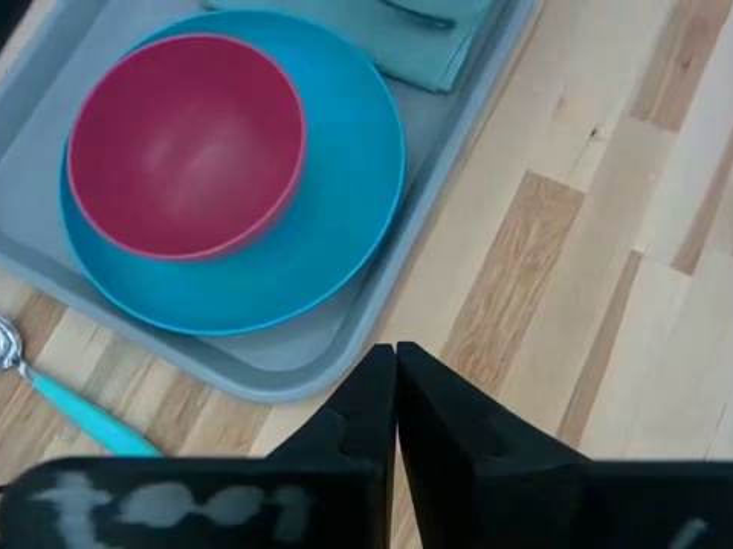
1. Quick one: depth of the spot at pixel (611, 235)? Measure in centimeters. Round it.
36 centimeters
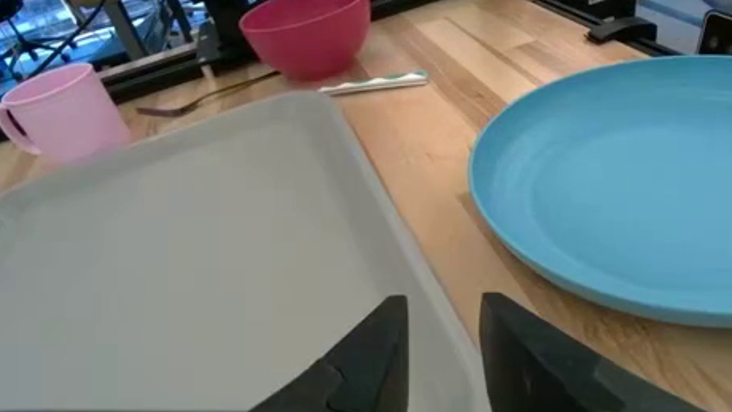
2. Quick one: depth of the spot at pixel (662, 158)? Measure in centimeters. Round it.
33 centimeters
